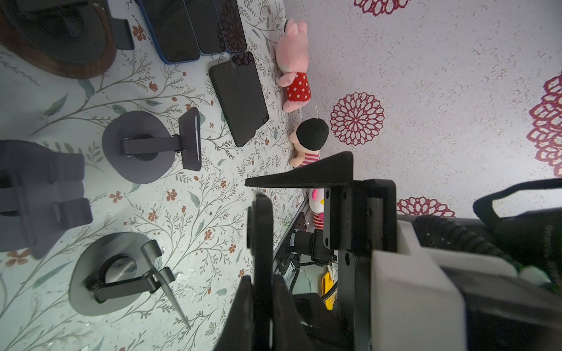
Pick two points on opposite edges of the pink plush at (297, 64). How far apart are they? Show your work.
True size ≈ 7.6 cm
Edges: (279, 66), (308, 64)
Size in pixels = √((308 − 279)² + (66 − 64)²) = 29 px
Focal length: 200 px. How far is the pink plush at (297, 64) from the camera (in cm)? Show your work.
Depth = focal length × true size / size in pixels = 200 × 7.6 / 29 = 52.4 cm
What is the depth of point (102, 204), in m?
0.218
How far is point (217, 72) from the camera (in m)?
0.351
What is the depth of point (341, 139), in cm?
73.0
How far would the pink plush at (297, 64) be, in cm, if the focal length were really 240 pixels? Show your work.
Depth = focal length × true size / size in pixels = 240 × 7.6 / 29 = 62.9 cm
